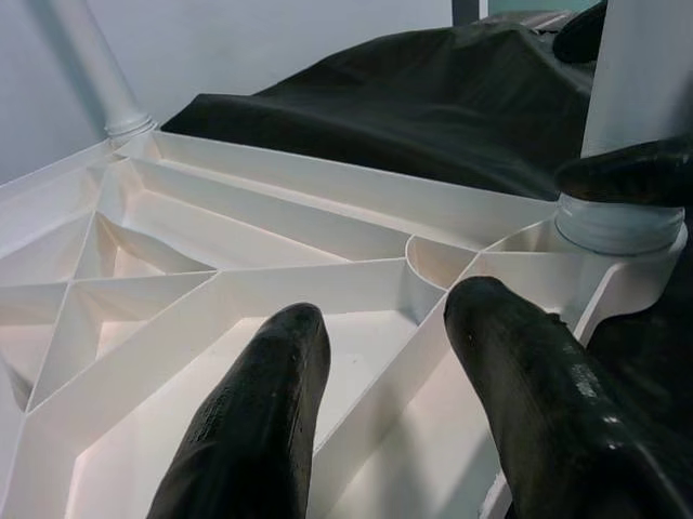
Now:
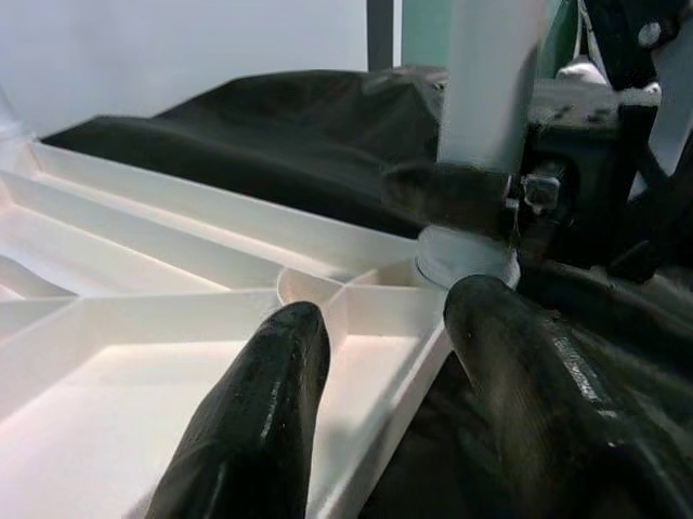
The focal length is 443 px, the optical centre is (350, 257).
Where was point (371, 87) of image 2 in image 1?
[465, 41]
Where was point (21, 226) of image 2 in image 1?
[154, 208]
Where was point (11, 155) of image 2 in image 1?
[138, 144]
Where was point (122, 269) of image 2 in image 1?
[247, 242]
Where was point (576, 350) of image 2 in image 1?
on the gripper
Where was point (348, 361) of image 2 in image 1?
hidden
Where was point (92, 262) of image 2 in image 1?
[219, 237]
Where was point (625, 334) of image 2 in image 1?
out of view
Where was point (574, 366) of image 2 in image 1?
on the gripper
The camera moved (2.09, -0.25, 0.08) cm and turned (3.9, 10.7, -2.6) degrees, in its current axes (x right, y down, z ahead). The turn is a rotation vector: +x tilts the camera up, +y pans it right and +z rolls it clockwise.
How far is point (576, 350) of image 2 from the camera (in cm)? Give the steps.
Same point in image 1: it moves with the camera, so can't triangulate
Depth ~ 6.6 cm
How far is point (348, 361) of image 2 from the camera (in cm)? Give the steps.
Same point in image 1: hidden, so can't triangulate
Depth ~ 19.1 cm
